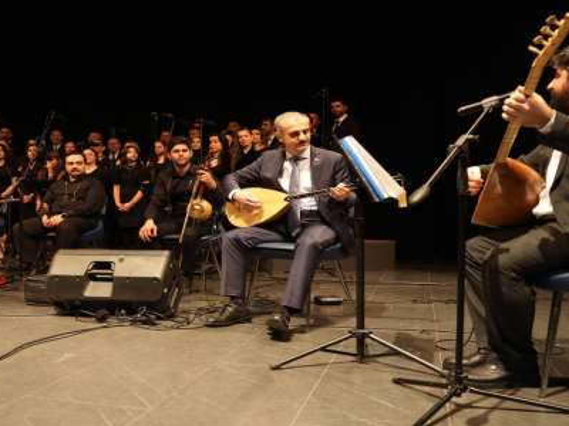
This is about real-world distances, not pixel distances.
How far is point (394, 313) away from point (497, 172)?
1691 millimetres

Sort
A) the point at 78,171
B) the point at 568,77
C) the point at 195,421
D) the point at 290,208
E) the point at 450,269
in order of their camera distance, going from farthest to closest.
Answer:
the point at 450,269 → the point at 78,171 → the point at 290,208 → the point at 568,77 → the point at 195,421

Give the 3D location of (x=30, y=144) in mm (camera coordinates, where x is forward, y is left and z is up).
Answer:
(6350, 2910, 790)

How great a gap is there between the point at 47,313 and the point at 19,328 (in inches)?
18.7

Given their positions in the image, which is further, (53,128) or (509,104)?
(53,128)

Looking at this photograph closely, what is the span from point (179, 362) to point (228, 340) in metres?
0.47

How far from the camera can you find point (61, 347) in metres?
2.61

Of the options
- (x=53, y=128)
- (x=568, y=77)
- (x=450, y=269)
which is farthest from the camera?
(x=53, y=128)

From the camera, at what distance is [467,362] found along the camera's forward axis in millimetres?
2353

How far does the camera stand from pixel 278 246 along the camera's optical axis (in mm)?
3160

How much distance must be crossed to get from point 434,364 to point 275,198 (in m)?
1.29

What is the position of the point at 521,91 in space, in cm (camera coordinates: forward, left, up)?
(176, -69, 36)

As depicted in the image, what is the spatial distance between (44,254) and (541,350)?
175 inches

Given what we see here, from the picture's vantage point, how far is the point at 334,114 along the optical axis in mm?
6165

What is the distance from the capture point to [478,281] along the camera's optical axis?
2369mm

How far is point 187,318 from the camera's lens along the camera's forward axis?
3.33 meters

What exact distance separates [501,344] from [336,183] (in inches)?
53.1

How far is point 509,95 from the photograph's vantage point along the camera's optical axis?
1798mm

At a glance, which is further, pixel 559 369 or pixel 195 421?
pixel 559 369

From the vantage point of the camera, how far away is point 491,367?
229 cm

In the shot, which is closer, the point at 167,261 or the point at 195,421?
the point at 195,421

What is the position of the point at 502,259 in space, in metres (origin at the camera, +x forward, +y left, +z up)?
(2.22, -0.80, -0.17)

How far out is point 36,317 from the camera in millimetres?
3319
